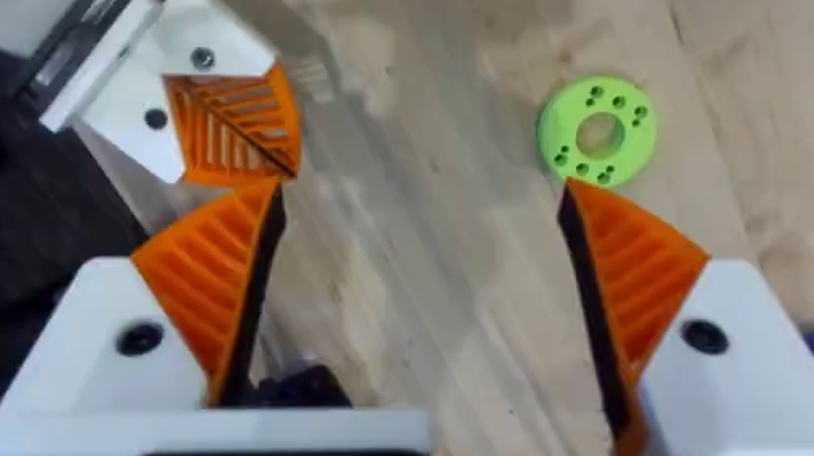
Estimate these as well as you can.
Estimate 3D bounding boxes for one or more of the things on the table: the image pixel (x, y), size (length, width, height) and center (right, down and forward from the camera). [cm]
green object: [567, 118], [9.0, 8.1, 2.1], [14.7, -7.8, 46.1] cm

